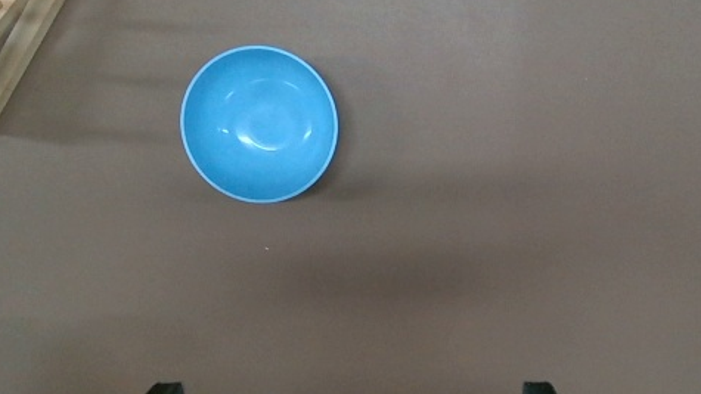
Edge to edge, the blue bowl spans one hundred thirty-three millimetres.
